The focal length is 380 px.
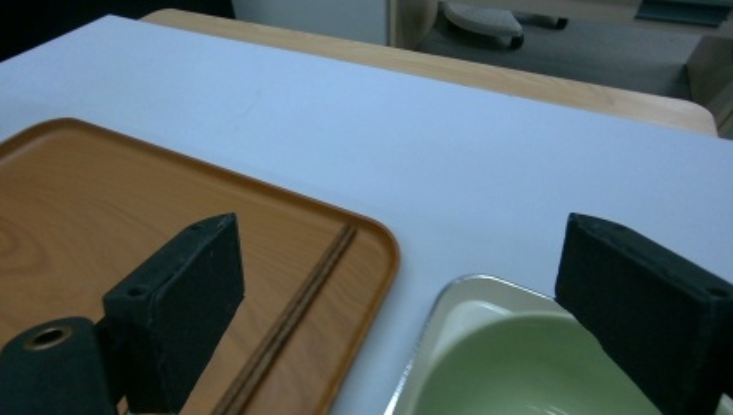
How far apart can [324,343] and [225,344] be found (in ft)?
0.186

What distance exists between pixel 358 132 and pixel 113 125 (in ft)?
0.810

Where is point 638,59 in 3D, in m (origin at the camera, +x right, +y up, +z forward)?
(1.168, 0.634, 1.583)

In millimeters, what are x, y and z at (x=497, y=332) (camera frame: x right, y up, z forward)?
(54, -51, 154)

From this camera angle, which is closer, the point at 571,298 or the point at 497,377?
the point at 571,298

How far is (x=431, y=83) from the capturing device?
0.403 m

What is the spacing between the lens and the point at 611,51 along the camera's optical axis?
1644 millimetres

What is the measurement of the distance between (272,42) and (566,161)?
1.346 feet

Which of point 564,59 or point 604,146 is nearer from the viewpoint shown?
point 604,146

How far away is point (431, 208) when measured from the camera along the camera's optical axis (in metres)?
0.284

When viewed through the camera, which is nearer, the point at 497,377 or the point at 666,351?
the point at 666,351

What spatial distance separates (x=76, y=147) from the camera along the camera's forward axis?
1.132ft

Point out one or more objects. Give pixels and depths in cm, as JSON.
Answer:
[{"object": "green bowl", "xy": [521, 363], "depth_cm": 16.4}, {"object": "small metal tray", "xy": [458, 300], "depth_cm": 22.4}, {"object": "chopsticks", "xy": [296, 312], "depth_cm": 22.4}]

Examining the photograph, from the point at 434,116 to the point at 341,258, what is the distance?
0.605 ft

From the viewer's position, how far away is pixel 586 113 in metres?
0.357

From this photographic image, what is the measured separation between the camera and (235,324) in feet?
0.731

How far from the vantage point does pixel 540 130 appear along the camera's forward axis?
34.2cm

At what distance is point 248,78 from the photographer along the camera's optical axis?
1.391ft
